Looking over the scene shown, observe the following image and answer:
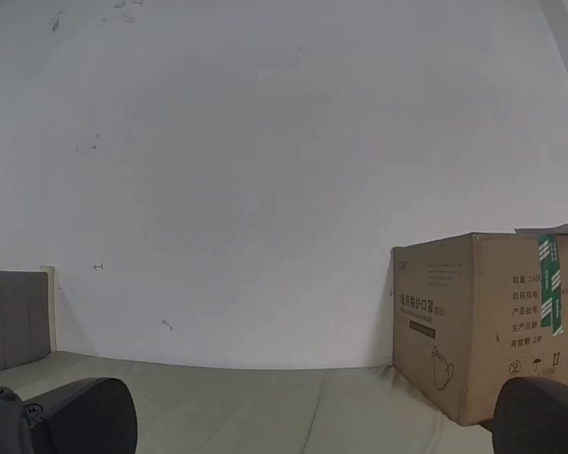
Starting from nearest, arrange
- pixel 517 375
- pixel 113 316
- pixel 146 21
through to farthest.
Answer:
pixel 517 375 → pixel 113 316 → pixel 146 21

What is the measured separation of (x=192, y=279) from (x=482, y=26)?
2.143 m

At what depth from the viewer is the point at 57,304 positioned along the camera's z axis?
4.058ft

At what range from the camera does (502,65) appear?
1425mm

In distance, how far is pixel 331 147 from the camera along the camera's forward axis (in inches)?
52.72

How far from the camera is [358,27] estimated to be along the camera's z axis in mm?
1430

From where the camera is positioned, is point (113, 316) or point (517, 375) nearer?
point (517, 375)

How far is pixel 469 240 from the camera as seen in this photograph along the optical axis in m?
0.703

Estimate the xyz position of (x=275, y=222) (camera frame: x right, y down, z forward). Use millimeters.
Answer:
(-36, -18, 1297)

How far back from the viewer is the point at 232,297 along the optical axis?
125.7cm

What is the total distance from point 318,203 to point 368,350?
0.643m

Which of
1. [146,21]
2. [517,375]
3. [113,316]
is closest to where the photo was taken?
[517,375]

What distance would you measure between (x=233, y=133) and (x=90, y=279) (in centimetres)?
90.2

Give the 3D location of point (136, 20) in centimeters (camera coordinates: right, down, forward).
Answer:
(-84.4, -114.4, 144.1)

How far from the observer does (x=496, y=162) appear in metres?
1.342

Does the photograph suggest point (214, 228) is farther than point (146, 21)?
No

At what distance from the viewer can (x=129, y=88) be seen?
4.521ft

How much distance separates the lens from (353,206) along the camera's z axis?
51.47 inches

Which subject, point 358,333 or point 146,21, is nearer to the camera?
point 358,333

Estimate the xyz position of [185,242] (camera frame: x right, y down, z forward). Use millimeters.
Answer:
(-404, 62, 1284)

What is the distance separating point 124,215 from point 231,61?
86.0 cm

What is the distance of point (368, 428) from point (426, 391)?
0.303m

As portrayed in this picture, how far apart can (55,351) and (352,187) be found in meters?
1.543
